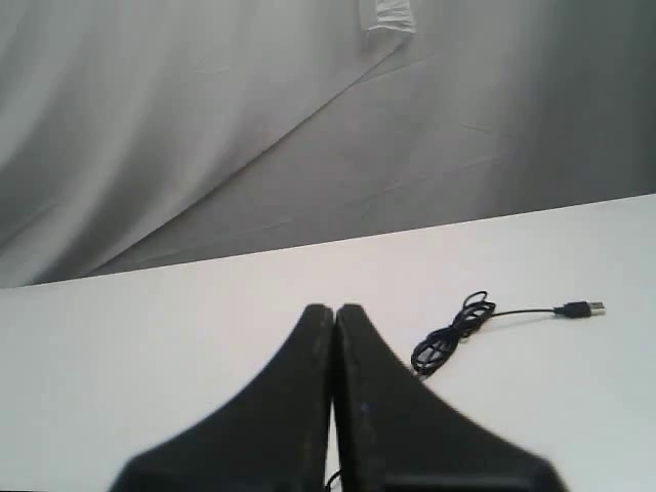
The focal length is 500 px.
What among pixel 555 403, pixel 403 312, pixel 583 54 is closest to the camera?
pixel 555 403

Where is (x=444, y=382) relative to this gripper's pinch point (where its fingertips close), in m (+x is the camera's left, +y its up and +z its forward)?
(-0.092, -0.092, 0.286)

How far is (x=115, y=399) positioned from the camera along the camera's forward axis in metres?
0.498

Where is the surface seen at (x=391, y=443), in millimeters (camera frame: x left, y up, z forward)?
(-8, -26, 60)

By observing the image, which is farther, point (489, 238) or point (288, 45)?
point (288, 45)

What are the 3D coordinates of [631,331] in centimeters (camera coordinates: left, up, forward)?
(-24.2, -8.4, 40.5)

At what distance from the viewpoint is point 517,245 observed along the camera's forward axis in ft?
1.853

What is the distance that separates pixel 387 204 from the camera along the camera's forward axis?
1.100 metres

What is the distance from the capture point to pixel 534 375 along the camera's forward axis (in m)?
0.390

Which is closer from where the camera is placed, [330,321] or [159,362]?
[330,321]

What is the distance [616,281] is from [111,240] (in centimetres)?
107.3

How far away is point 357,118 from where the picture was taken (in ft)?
3.369

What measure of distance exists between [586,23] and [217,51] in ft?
2.200

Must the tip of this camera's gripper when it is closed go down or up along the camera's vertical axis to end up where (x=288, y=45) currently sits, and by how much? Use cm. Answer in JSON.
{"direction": "up", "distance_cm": 38.0}

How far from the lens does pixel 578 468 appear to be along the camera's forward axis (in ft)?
1.030

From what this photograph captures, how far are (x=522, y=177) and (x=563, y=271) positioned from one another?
564 mm

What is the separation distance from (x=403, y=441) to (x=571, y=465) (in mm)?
318

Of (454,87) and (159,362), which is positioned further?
(454,87)

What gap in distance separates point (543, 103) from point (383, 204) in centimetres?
36.7

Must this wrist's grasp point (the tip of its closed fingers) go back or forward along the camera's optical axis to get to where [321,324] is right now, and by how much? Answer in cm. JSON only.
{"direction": "back", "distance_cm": 1.8}

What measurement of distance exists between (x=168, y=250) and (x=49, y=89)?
0.427 metres

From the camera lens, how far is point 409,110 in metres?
1.006

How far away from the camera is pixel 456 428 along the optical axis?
0.065 m

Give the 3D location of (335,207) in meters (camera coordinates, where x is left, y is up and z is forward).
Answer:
(-0.019, 0.042, 1.121)

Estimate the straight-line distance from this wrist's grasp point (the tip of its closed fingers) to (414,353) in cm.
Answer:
32.5

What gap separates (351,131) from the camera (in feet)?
3.413

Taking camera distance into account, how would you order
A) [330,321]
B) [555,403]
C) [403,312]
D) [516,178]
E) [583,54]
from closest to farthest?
[330,321] < [555,403] < [403,312] < [583,54] < [516,178]
